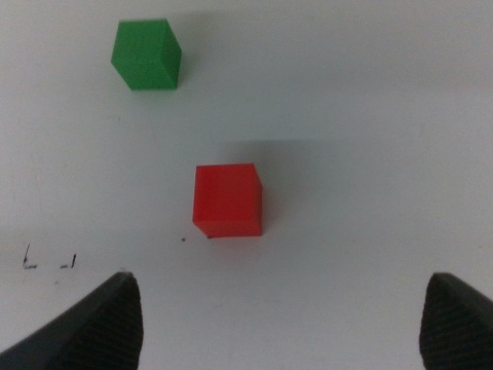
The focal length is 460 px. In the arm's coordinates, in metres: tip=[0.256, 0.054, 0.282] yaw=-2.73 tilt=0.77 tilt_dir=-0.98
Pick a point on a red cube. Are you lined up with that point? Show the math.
Red cube: pixel (228, 199)
Spot straight below the gripper: (324, 359)
Offset right in the picture ≈ -0.067 m
Offset up in the picture ≈ 0.114 m
Picture right, in the arm's axes = (cos(yaw), sin(yaw)) = (cos(-2.73), sin(-2.73)) = (-0.916, -0.400)
Picture up, in the arm's axes = (-sin(yaw), cos(yaw)) = (0.400, -0.916)
Move = offset right × picture right + offset up × picture up = -0.067 × (-0.916, -0.400) + 0.114 × (0.400, -0.916) = (0.107, -0.078) m
New position = tip + move = (0.256, 0.054) + (0.107, -0.078) = (0.363, -0.024) m
Distance to move = √(0.107² + (-0.078)²) = 0.132 m
Lined up (within 0.02 m)? 0.132 ≥ 0.02, so no
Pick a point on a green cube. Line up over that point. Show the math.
Green cube: pixel (147, 56)
Spot straight below the gripper: (324, 359)
Offset right in the picture ≈ -0.149 m
Offset up in the picture ≈ 0.265 m
Picture right, in the arm's axes = (cos(yaw), sin(yaw)) = (cos(-2.73), sin(-2.73)) = (-0.916, -0.400)
Picture up, in the arm's axes = (-sin(yaw), cos(yaw)) = (0.400, -0.916)
Move = offset right × picture right + offset up × picture up = -0.149 × (-0.916, -0.400) + 0.265 × (0.400, -0.916) = (0.242, -0.183) m
New position = tip + move = (0.256, 0.054) + (0.242, -0.183) = (0.498, -0.129) m
Distance to move = √(0.242² + (-0.183)²) = 0.303 m
Lined up to begin with (within 0.02 m)? 0.303 ≥ 0.02, so no
